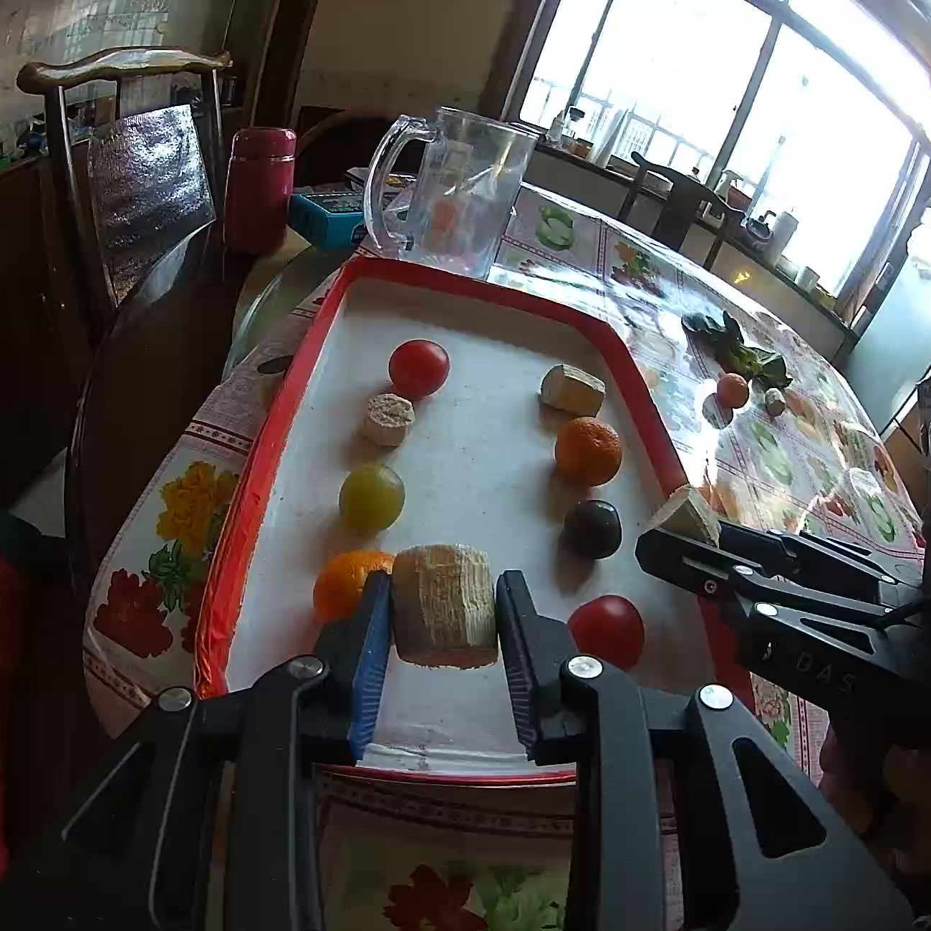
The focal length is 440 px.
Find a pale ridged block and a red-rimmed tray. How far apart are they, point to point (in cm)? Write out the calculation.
Pale ridged block: at (444, 606), depth ≈ 10.6 cm
Red-rimmed tray: at (271, 458), depth ≈ 16.4 cm
Offset across the image ≈ 7.8 cm
Depth offset = 16.4 − 10.6 = 5.8 cm
Straight-line distance = √(offset across the image² + depth offset²) = √(7.8² + 5.8²) = 9.7 cm
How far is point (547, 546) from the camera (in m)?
0.195
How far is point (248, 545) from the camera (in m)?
0.142
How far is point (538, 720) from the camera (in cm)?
6.8
